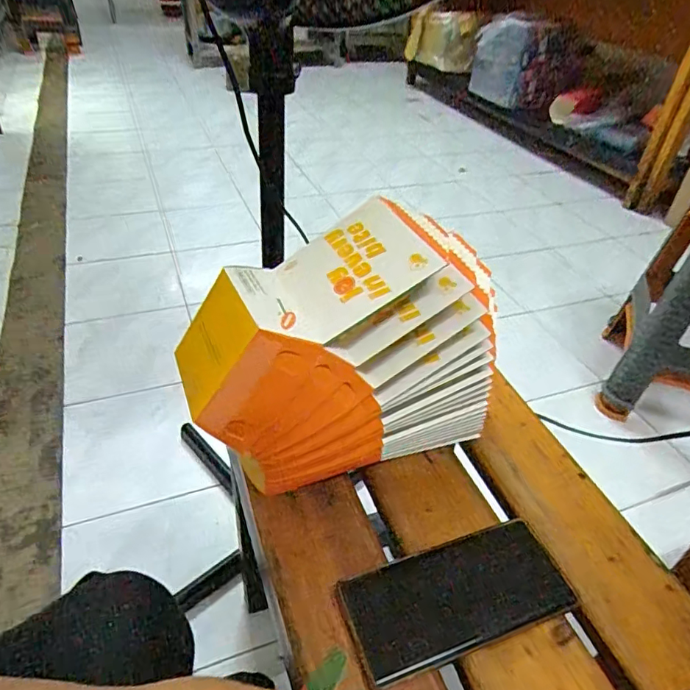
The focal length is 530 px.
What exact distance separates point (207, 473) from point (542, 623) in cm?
83.0

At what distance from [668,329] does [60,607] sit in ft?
3.906

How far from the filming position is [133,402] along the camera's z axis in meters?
1.185

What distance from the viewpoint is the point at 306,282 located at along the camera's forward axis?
417 millimetres

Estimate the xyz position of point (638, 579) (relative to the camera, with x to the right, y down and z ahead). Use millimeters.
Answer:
(233, 186, 417)

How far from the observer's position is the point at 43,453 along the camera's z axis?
3.438ft

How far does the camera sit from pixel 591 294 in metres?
1.742

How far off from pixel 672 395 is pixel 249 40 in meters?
1.174

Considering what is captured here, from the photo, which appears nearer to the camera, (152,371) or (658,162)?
(152,371)

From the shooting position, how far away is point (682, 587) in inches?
16.38

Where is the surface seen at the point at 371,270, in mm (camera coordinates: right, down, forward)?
(21, -57, 404)

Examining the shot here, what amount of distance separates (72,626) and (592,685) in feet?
1.149

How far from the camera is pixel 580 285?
177.6cm

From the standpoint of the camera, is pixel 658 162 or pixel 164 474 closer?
pixel 164 474

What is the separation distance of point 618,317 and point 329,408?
131.5cm

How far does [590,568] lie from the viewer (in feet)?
1.378

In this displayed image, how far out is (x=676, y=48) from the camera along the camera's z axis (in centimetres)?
227.4

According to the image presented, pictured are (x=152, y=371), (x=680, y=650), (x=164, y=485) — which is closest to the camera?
(x=680, y=650)

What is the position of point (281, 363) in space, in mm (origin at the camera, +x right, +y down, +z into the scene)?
(-45, 13, 372)

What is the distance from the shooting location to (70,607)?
34.7 centimetres

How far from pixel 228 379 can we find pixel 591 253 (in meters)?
1.903

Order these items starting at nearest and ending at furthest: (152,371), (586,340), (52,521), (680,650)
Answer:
(680,650) < (52,521) < (152,371) < (586,340)

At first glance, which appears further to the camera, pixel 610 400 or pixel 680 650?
pixel 610 400
